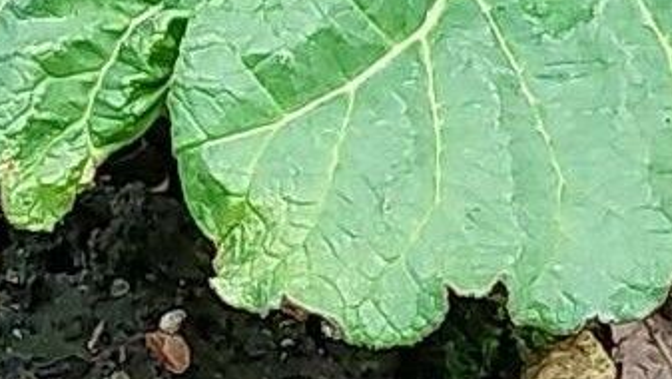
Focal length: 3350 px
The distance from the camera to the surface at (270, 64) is 78.7 cm.
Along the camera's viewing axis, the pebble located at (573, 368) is 89.2 cm out.
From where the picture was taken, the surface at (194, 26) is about 79.5 cm away.
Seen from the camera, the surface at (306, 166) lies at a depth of 77.7 cm.
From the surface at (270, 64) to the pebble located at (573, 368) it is 15.4 cm.
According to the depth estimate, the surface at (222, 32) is 79.1 cm from the camera.
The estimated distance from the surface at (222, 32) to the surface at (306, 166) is 4.0 cm.
